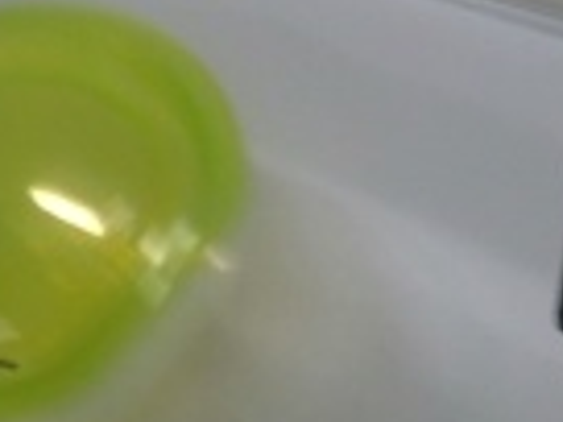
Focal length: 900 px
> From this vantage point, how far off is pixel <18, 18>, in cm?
19.7 centimetres
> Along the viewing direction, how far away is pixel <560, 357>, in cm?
20.9 centimetres
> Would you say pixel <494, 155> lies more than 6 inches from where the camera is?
yes
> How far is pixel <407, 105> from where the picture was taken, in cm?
25.9 centimetres
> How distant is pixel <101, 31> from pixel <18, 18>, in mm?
20 millimetres
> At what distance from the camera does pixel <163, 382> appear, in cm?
21.1 centimetres
